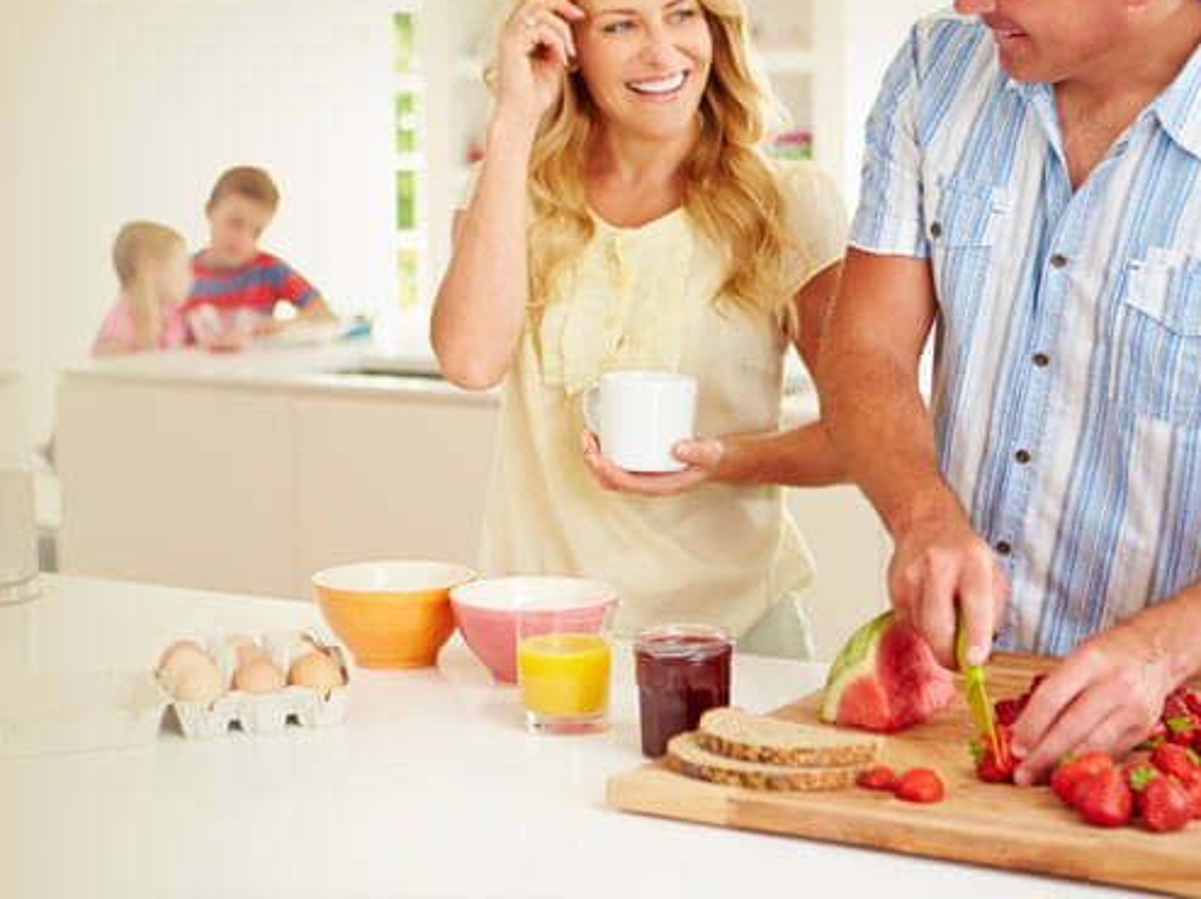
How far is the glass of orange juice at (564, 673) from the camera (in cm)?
143.8
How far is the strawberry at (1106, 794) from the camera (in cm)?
113.4
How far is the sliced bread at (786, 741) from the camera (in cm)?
126.0
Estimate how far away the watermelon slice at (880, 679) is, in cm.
137.0
